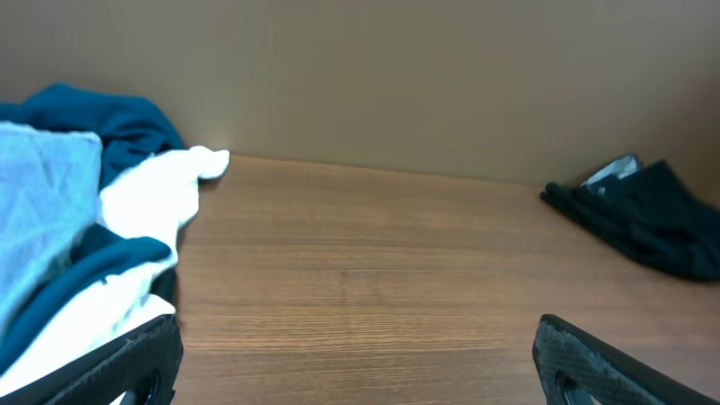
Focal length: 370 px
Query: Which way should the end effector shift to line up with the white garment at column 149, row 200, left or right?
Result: Easy: left.
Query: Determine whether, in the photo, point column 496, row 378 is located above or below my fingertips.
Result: Point column 496, row 378 appears below the fingertips in the photo.
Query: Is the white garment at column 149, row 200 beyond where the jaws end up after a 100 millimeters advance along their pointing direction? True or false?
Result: True.
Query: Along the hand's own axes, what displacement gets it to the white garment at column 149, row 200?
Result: Move the gripper 236 millimeters left, 103 millimeters down and 293 millimeters forward.
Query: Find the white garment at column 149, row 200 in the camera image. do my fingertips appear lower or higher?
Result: In the camera image, the fingertips appear lower than the white garment at column 149, row 200.
